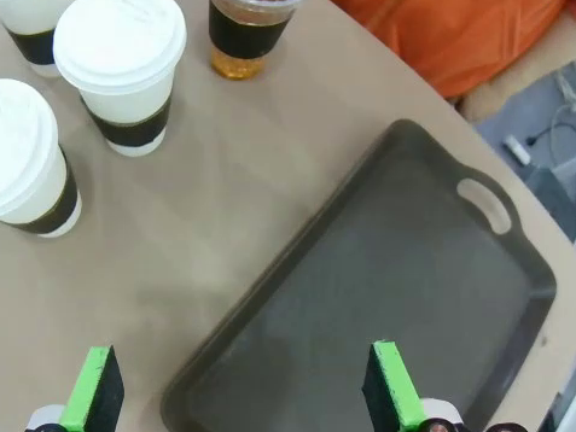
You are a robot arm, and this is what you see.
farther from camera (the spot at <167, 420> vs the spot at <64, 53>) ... the spot at <167, 420>
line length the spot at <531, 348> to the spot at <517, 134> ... 158 cm
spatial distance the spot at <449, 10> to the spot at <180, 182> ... 39 cm
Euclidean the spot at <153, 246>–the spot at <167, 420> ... 16 cm
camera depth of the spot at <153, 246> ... 38 cm
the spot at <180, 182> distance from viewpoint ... 40 cm
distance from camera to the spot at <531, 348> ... 43 cm
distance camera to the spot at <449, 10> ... 48 cm
